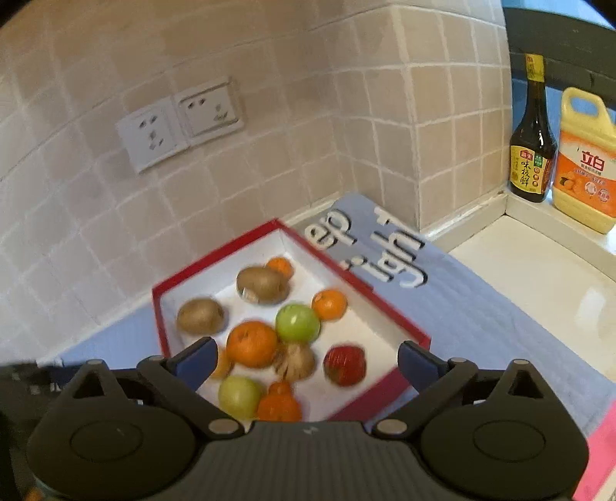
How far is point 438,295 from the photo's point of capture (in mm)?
329

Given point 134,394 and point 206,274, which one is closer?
point 134,394

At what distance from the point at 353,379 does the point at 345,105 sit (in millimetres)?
366

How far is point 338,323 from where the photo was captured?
1.111ft

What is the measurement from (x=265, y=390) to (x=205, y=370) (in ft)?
0.64

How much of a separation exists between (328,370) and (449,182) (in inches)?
11.79

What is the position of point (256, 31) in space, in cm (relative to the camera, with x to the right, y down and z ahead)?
(-7.5, -34.0, 29.8)

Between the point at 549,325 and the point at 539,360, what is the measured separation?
0.09 meters

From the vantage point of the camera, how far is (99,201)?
1.062 ft

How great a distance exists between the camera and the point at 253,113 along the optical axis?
0.37m

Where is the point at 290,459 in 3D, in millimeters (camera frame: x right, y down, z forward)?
(-4, 35, 46)

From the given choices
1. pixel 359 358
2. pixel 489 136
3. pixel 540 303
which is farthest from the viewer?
pixel 489 136

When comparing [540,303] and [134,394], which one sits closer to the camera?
[134,394]

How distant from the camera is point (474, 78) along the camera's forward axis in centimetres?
28.3

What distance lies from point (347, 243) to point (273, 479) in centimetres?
42.3

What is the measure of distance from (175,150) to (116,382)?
36.9 cm

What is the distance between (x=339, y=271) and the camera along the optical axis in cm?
32.5

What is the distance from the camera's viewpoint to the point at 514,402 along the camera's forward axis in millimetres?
55

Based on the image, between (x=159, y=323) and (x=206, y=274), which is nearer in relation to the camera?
(x=159, y=323)

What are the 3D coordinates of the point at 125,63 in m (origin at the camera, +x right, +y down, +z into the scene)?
(-0.240, -0.271, 0.242)

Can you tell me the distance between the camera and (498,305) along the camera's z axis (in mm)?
283

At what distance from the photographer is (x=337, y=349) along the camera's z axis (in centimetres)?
26.8

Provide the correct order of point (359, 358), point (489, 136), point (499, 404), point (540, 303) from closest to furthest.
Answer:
1. point (499, 404)
2. point (359, 358)
3. point (540, 303)
4. point (489, 136)
